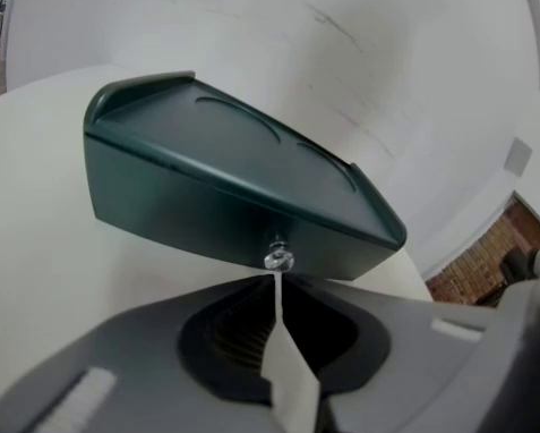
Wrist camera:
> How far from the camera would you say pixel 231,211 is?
10 centimeters
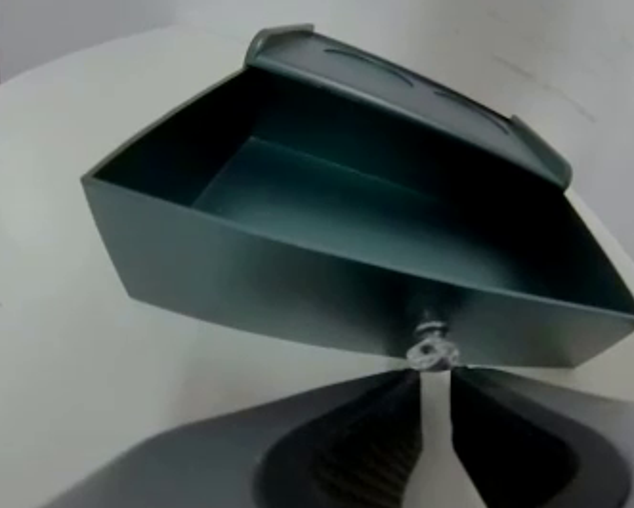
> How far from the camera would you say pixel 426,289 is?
11 centimeters
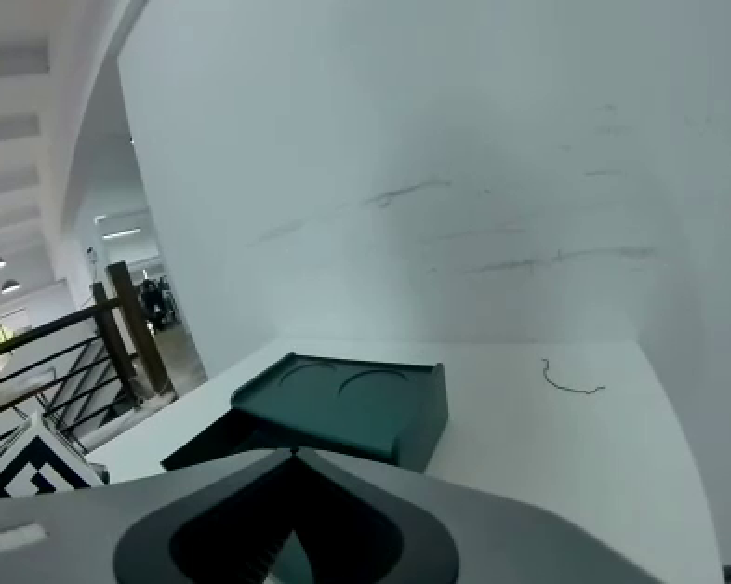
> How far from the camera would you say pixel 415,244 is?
51 centimeters
